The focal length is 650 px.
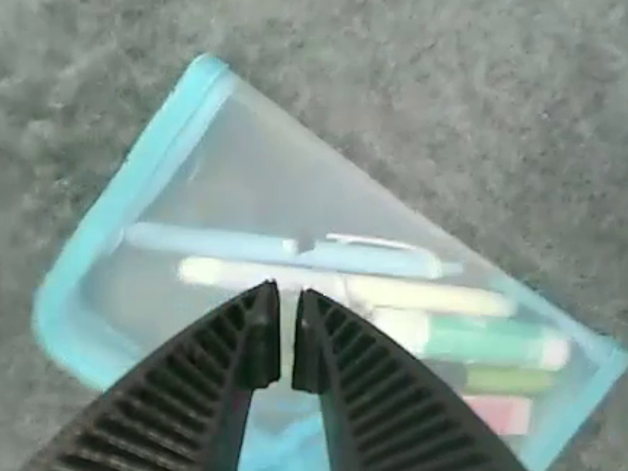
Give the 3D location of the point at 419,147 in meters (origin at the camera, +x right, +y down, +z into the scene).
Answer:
(0.046, -0.038, 0.278)

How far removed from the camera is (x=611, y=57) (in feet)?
0.915

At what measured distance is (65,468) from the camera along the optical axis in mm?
85

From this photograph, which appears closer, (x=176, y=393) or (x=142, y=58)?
(x=176, y=393)

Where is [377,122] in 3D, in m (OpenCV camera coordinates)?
(0.027, -0.048, 0.275)

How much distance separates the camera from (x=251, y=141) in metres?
0.272

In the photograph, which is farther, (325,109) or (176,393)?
(325,109)

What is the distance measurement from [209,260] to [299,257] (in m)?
0.036

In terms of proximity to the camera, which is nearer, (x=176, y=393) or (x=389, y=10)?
(x=176, y=393)

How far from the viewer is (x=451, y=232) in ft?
0.926

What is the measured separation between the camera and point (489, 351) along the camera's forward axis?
0.926ft

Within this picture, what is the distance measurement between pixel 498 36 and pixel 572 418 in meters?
0.172

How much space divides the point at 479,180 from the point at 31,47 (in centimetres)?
19.2

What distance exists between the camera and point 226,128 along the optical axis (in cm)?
27.0

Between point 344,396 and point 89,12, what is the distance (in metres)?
0.217

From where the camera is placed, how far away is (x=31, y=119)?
0.264 metres

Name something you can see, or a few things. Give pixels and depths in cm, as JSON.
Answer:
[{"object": "pale blue pen", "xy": [215, 241], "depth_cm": 26.1}, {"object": "white pen", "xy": [208, 273], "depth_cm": 26.2}, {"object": "green-and-white marker", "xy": [498, 344], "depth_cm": 28.4}, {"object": "pouch", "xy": [240, 167], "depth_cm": 26.7}, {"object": "stationery", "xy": [440, 297], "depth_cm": 27.6}]

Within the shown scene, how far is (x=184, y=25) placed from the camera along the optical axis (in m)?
0.265
